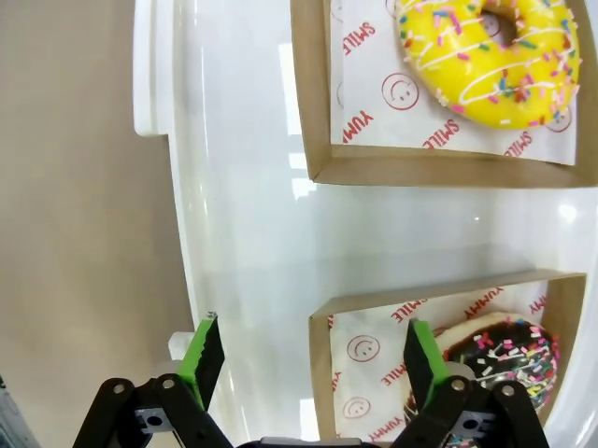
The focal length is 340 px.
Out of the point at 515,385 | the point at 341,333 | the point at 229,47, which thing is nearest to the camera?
the point at 515,385

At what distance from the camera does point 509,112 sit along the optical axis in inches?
4.46

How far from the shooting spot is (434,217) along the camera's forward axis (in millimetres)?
155

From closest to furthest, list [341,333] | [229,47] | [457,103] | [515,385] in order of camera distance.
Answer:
[515,385] < [457,103] < [229,47] < [341,333]

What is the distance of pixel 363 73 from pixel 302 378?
16.4 cm

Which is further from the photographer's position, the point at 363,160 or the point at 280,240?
the point at 280,240

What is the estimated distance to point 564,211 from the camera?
148mm

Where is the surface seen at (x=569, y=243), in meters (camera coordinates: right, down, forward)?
(0.156, 0.006, 0.152)

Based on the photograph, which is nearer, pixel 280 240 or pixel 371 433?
pixel 280 240

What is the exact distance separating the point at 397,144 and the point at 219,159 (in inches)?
3.26

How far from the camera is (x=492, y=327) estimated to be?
140 millimetres

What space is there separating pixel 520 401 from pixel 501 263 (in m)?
0.099

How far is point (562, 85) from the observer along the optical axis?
104mm

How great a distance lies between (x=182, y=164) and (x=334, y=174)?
68mm

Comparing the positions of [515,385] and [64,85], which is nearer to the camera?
[515,385]

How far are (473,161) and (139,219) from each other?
173 mm

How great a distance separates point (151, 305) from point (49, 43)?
0.184 meters

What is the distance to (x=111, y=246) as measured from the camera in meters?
0.178

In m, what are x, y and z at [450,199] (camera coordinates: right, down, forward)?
(0.073, -0.016, 0.152)

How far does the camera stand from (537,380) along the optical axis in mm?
133

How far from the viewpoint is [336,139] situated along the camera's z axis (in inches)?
5.77

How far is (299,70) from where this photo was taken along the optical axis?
12.0cm

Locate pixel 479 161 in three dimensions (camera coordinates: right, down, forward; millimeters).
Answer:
(82, -33, 138)
